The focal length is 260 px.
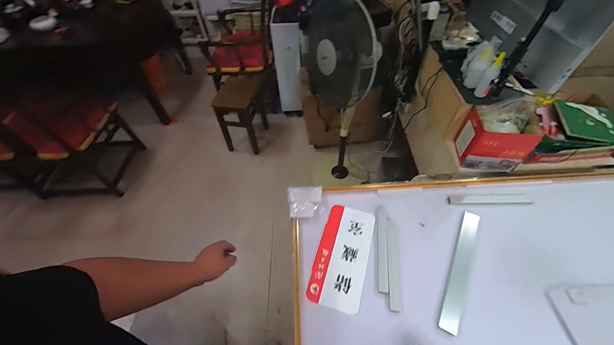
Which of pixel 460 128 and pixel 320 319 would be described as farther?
pixel 460 128

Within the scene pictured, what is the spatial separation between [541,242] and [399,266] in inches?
17.07

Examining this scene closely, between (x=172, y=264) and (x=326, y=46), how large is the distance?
37.74 inches

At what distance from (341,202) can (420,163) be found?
0.669 m

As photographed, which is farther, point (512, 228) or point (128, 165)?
point (128, 165)

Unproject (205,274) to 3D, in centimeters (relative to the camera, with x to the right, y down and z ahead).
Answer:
(-22.5, 22.4, 57.6)

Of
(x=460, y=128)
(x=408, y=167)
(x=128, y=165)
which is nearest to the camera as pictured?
(x=460, y=128)

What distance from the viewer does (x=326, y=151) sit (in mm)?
2050

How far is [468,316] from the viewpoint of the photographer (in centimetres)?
64.3

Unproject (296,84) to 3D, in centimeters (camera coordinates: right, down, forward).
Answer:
(-8.2, -69.1, 204.7)

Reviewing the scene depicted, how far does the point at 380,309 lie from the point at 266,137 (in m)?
1.838

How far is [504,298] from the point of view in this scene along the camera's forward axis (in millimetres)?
672

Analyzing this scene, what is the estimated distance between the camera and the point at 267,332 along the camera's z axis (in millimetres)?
1354

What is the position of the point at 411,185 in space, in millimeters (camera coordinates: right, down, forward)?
(357, 44, 889)

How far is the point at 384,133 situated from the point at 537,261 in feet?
4.429

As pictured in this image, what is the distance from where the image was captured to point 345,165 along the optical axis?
1886 millimetres

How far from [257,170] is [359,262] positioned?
1508mm

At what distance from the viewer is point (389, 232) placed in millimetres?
788

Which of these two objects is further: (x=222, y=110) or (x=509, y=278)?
(x=222, y=110)

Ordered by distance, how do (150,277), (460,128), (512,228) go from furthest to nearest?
1. (460,128)
2. (512,228)
3. (150,277)

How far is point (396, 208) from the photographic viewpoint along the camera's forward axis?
83.8 centimetres

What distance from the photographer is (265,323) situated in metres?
1.380

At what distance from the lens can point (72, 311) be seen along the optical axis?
38.7 cm
